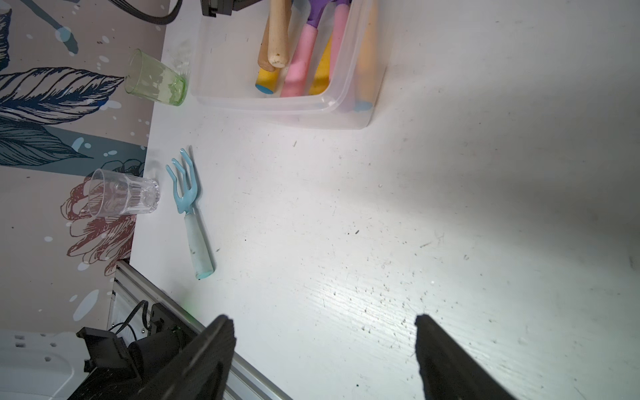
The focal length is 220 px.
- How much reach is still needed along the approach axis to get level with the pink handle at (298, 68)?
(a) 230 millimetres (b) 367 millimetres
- (a)
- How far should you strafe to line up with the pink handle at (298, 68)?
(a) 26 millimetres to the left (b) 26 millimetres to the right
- (a)
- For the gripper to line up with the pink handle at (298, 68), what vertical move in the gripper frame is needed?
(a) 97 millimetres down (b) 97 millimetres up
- (b)
